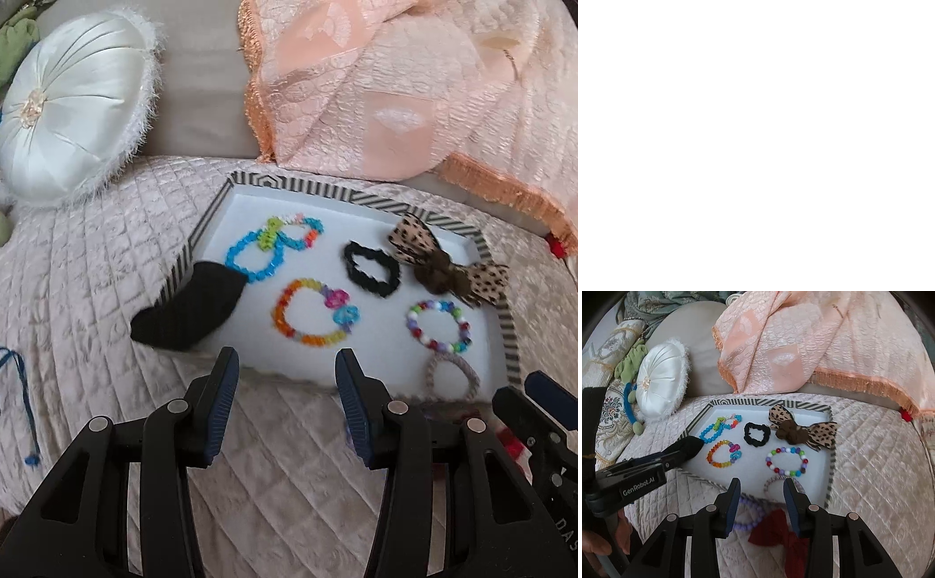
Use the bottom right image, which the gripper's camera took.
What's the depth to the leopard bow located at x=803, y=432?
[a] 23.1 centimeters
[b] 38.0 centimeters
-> [a] 23.1 centimeters
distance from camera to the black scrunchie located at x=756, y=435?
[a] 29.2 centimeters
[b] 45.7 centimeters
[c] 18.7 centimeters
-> [a] 29.2 centimeters
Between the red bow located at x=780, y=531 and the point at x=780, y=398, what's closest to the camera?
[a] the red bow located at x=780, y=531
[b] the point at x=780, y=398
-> [a] the red bow located at x=780, y=531
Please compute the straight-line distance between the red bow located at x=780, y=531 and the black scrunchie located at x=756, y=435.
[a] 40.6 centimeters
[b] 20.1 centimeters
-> [b] 20.1 centimeters
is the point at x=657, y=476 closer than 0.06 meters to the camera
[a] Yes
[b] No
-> [b] No
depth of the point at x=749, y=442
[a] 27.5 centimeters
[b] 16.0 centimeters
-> [a] 27.5 centimeters
